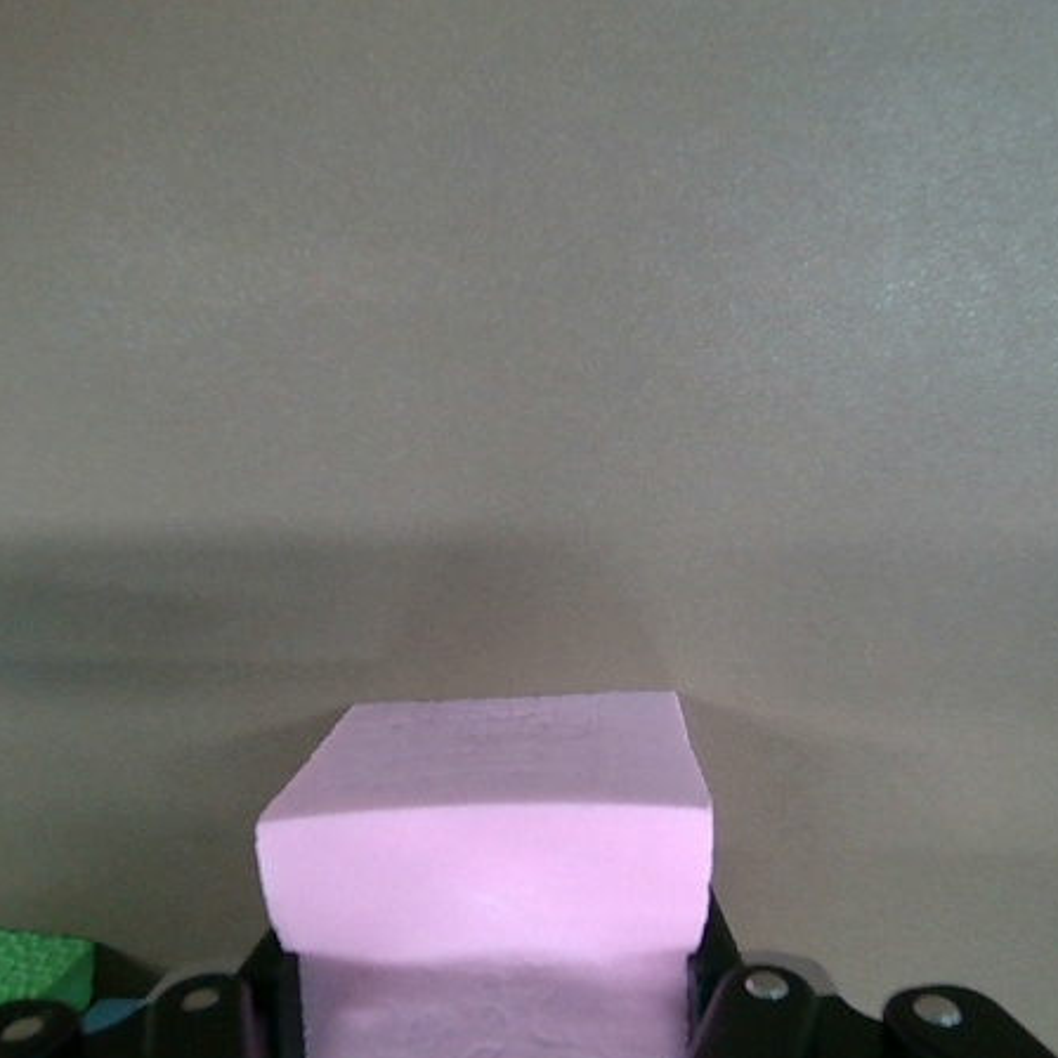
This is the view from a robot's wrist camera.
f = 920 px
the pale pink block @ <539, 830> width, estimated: 60 millimeters
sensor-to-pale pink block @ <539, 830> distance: 120 millimeters
